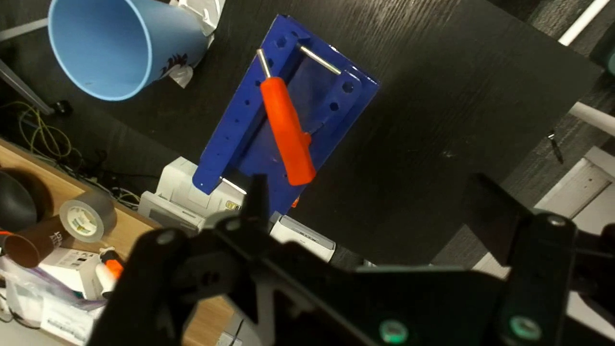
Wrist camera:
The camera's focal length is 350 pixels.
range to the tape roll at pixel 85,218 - 844 mm
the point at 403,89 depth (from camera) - 378 mm
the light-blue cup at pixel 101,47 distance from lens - 326 mm
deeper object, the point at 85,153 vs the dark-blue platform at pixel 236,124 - the point at 85,153
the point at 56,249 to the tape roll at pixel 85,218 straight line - 134 mm
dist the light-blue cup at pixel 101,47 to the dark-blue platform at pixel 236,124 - 141 mm
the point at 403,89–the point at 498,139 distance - 116 mm
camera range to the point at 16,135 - 1736 mm
